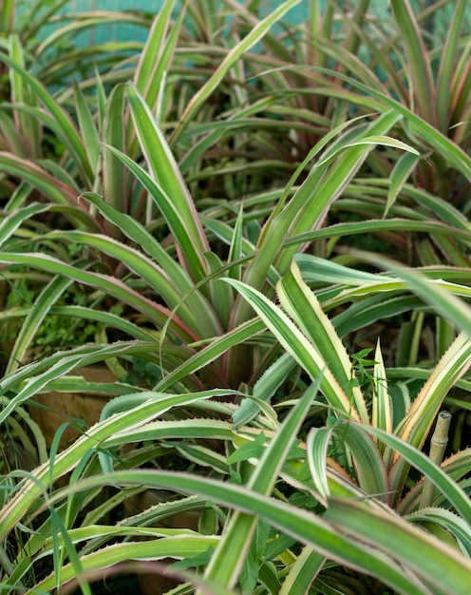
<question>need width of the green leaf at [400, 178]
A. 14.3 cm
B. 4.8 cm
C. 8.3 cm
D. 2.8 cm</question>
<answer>D. 2.8 cm</answer>
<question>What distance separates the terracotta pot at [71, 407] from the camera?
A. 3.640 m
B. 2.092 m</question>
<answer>B. 2.092 m</answer>
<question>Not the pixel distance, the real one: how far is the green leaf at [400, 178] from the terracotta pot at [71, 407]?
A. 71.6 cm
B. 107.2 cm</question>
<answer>A. 71.6 cm</answer>
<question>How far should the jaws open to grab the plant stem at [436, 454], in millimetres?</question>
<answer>17 mm</answer>
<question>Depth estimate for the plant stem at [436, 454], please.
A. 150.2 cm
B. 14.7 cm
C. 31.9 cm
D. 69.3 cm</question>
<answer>A. 150.2 cm</answer>
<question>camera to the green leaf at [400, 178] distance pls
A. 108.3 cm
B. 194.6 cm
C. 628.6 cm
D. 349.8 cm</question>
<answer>B. 194.6 cm</answer>
